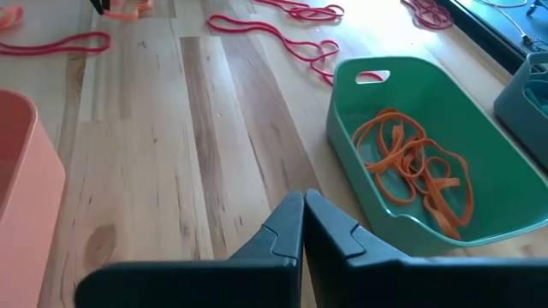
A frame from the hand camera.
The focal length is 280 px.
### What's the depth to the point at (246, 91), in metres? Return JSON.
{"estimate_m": 0.268}

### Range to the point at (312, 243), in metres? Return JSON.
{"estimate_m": 0.084}

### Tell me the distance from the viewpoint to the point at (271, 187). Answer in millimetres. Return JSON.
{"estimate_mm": 211}

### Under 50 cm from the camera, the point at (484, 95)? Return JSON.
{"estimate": true}

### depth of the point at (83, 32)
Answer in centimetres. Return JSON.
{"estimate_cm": 28.4}

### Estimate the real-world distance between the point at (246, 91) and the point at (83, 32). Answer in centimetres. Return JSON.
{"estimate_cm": 18.3}

